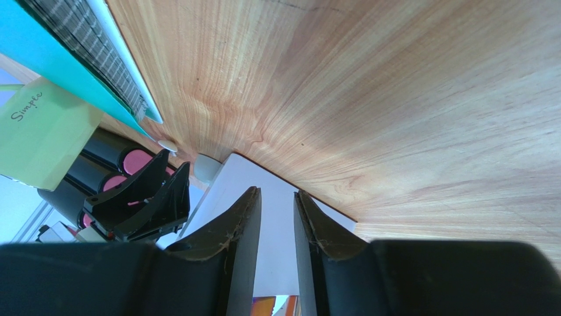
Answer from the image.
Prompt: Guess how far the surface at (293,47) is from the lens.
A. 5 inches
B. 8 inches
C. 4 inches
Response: C.

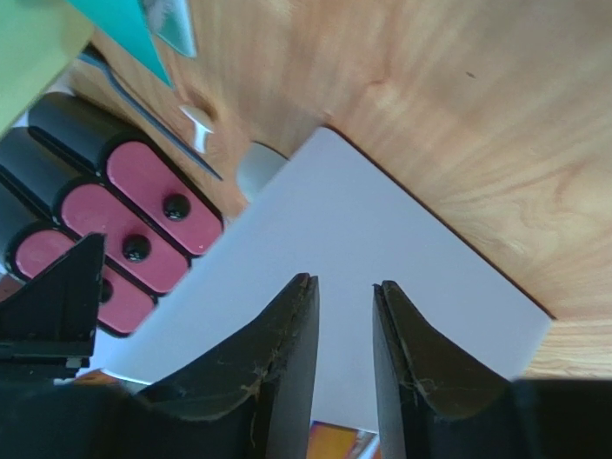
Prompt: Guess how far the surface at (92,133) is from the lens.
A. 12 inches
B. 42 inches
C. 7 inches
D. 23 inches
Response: D.

